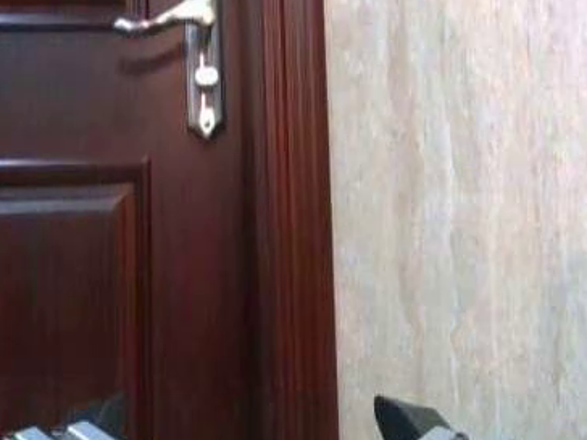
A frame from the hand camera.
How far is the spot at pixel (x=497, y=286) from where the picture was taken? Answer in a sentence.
The camera is separated from the spot at pixel (x=497, y=286) by 23.4 in.
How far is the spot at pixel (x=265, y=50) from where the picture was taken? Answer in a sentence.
The camera is separated from the spot at pixel (x=265, y=50) by 22.3 in.
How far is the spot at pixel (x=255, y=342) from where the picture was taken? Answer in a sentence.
The camera is separated from the spot at pixel (x=255, y=342) by 22.6 in.
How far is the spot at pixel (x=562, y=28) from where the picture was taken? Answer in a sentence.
The camera is separated from the spot at pixel (x=562, y=28) by 25.2 in.
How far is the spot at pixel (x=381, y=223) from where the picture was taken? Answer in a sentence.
The camera is separated from the spot at pixel (x=381, y=223) by 22.7 in.
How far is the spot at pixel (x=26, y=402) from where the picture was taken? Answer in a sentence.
The camera is separated from the spot at pixel (x=26, y=402) by 22.6 in.
